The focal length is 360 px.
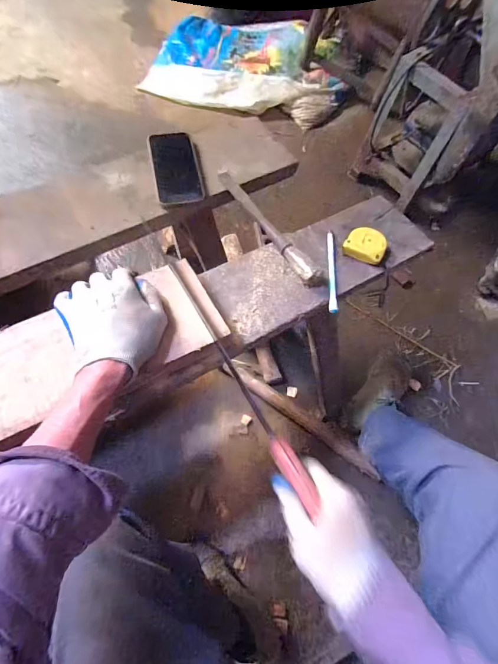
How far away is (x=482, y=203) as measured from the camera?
3.514ft

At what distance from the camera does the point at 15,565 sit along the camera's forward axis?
22.7cm

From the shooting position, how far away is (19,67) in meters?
1.469

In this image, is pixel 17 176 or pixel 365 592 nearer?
pixel 365 592

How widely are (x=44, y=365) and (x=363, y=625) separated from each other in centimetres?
40.5

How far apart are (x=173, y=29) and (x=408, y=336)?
162.2cm

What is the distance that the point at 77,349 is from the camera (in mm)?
403

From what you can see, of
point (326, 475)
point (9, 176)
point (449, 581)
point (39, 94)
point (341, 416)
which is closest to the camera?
point (326, 475)

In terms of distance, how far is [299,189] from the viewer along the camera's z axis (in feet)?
4.483

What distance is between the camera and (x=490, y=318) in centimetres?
109.6

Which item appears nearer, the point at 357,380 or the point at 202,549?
the point at 202,549

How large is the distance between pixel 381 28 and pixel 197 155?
1306mm

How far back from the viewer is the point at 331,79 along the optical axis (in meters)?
1.409

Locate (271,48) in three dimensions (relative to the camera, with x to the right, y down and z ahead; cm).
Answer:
(9.7, -121.5, 154.3)

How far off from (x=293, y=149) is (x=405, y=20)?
2.072ft

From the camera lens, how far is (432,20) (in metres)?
0.980

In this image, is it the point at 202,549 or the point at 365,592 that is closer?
the point at 365,592

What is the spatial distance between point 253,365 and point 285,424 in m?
0.174

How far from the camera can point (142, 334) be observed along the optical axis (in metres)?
0.392

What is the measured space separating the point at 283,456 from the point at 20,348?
12.91 inches

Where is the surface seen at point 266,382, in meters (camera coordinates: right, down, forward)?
(0.047, 0.131, 0.936)

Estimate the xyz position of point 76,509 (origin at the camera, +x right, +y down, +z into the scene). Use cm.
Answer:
(-13.2, 13.6, 27.6)

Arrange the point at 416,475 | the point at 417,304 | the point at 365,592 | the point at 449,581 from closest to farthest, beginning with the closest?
the point at 365,592 → the point at 449,581 → the point at 416,475 → the point at 417,304
